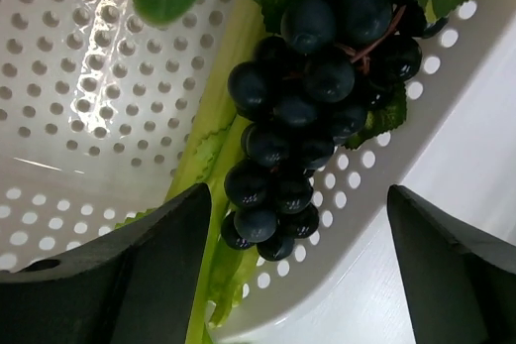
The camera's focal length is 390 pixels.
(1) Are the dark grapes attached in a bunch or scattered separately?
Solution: The dark grapes are clustered together in a bunch.
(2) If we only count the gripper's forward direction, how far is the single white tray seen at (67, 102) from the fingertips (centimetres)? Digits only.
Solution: 5.4
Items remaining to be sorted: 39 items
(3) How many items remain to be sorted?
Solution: 39 items
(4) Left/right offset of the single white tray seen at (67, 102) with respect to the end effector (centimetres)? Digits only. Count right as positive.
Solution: -11.5
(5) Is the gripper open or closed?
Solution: The gripper is open.
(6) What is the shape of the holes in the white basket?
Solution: Round
